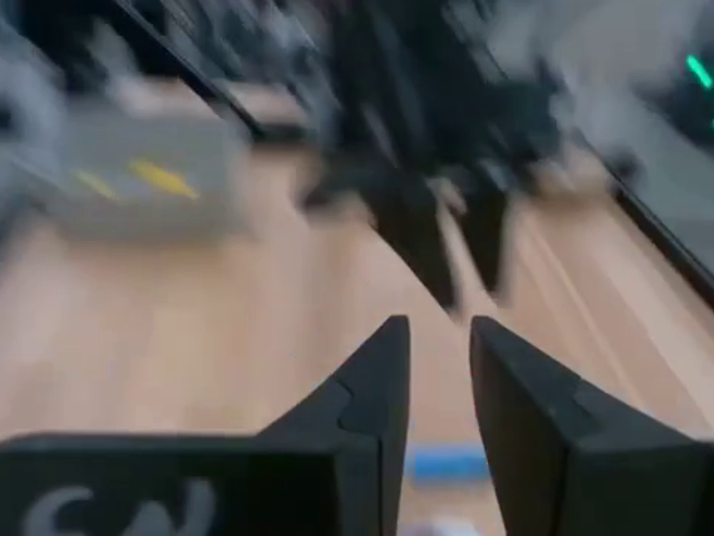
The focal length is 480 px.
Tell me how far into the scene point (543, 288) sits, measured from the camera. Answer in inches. Point (543, 288) sits about 20.5 in away.
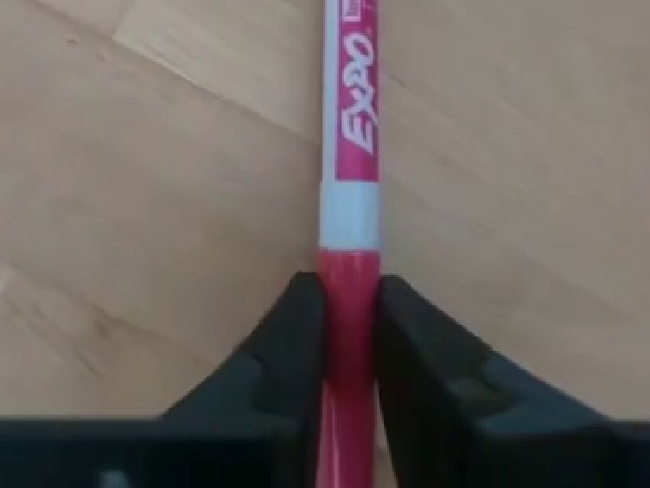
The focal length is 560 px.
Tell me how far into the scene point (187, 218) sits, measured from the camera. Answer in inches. Point (187, 218) sits about 3.8 in away.
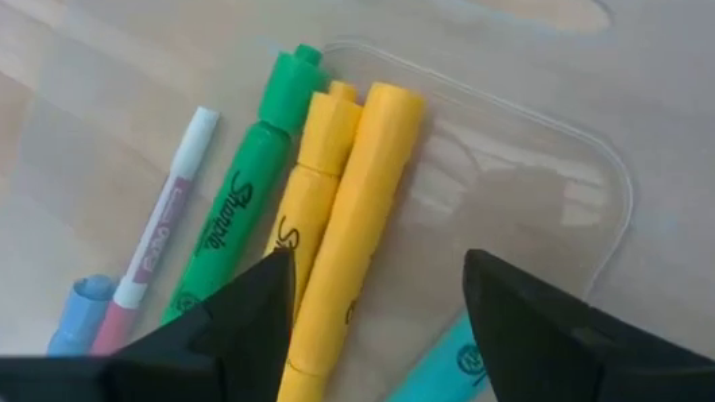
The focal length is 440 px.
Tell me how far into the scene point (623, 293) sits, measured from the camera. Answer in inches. Point (623, 293) sits about 5.1 in away.
